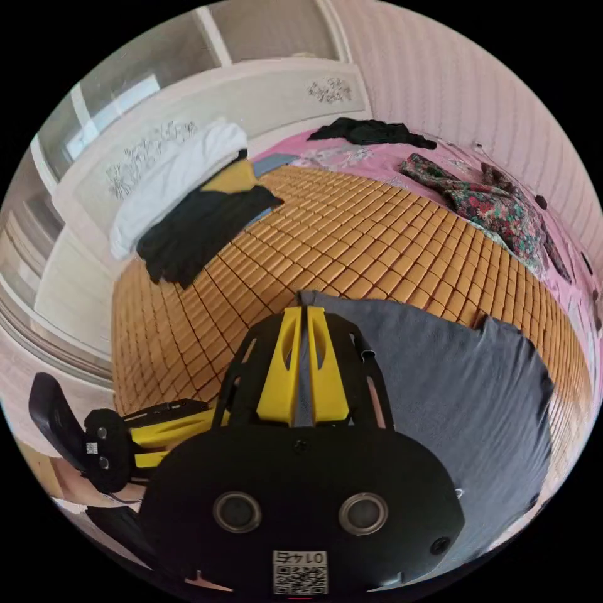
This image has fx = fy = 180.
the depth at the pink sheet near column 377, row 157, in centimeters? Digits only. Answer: 43.9
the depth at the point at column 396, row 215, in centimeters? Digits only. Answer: 28.0
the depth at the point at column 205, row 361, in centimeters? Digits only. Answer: 22.5
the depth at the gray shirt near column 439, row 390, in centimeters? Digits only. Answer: 14.5
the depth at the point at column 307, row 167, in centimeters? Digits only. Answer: 46.8
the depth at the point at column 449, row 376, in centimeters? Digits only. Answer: 14.8
